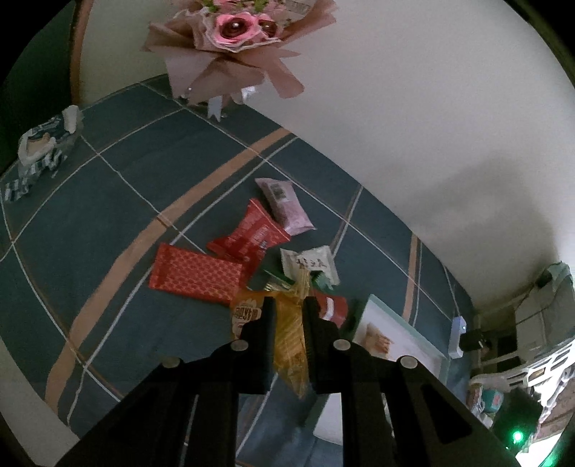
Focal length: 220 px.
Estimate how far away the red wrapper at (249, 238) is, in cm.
28.3
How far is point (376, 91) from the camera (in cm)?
34.0
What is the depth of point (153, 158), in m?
0.294
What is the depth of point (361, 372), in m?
0.063
